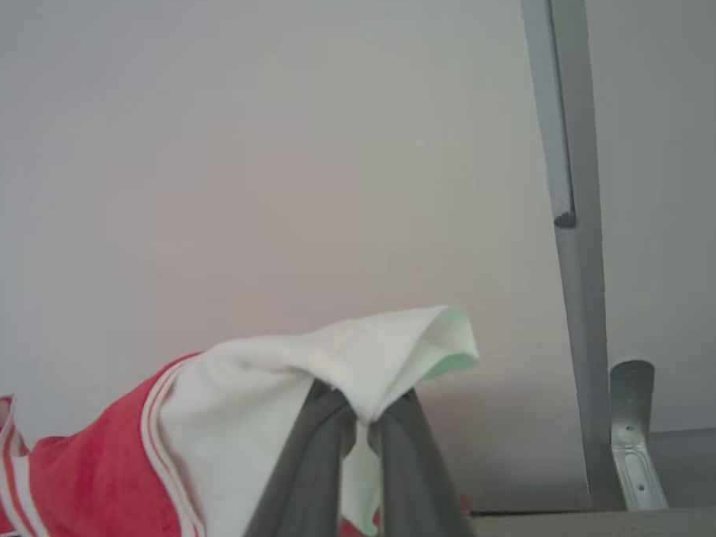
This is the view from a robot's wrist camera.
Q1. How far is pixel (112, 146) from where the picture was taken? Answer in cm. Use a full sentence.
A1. The camera sees pixel (112, 146) at a depth of 28.1 cm.

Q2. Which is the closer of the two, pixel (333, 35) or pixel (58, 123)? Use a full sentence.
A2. In the comparison between pixel (333, 35) and pixel (58, 123), the closer to the camera is pixel (333, 35).

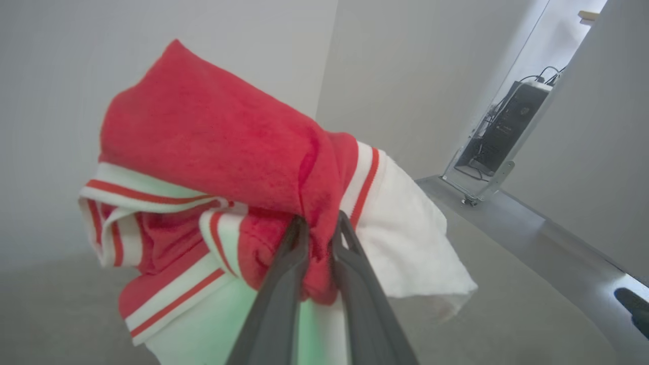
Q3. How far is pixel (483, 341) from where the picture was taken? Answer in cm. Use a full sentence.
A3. The camera sees pixel (483, 341) at a depth of 30.4 cm.

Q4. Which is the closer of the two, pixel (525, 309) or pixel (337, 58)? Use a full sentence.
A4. In the comparison between pixel (525, 309) and pixel (337, 58), the closer to the camera is pixel (525, 309).

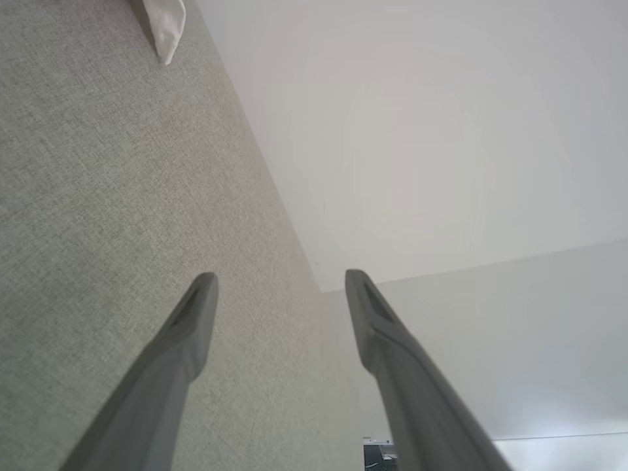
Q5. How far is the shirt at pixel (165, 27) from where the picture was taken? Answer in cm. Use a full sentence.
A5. The camera sees the shirt at pixel (165, 27) at a depth of 20.3 cm.

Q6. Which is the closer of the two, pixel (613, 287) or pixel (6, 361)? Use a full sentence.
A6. In the comparison between pixel (613, 287) and pixel (6, 361), the closer to the camera is pixel (6, 361).

